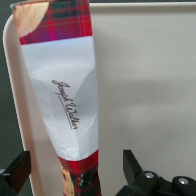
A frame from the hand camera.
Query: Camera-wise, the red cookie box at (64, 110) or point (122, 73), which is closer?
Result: red cookie box at (64, 110)
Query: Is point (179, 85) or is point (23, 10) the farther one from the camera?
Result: point (179, 85)
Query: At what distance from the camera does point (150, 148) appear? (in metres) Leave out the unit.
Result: 0.215
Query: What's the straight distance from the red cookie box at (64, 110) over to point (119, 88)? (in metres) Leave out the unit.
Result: 0.090
